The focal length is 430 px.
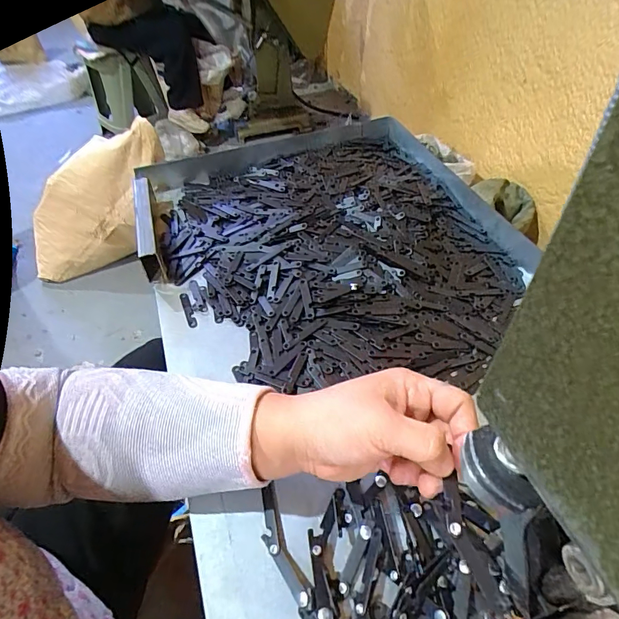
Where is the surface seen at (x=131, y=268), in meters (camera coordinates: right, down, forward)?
(-0.668, -0.155, 1.612)

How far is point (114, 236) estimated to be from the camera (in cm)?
163.3

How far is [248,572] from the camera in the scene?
291 millimetres

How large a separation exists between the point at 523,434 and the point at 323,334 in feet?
1.081

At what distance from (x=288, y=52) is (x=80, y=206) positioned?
147.0cm

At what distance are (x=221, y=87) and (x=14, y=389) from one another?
2.328m

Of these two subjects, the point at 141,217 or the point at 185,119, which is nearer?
the point at 141,217

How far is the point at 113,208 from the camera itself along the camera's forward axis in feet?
5.230

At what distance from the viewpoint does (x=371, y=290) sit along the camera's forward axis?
447 mm

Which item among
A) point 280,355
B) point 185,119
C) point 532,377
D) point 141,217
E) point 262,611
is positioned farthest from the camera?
point 185,119

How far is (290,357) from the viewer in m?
0.405

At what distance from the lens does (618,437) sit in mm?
69

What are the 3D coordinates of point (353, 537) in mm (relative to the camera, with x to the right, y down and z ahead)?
(31, 160, 302)

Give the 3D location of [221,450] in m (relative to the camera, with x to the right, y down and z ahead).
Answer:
(-0.056, 0.090, 0.275)

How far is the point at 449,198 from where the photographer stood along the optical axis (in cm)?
55.0

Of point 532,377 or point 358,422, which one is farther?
point 358,422

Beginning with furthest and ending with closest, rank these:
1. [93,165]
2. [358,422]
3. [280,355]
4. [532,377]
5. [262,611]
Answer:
1. [93,165]
2. [280,355]
3. [262,611]
4. [358,422]
5. [532,377]

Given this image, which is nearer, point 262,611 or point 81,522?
point 262,611

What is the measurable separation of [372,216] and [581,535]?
46.3 centimetres

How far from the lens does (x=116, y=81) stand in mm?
2266

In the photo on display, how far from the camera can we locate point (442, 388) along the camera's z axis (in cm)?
27.3

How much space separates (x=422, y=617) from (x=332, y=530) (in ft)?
0.246

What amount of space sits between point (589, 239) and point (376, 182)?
52.7 centimetres
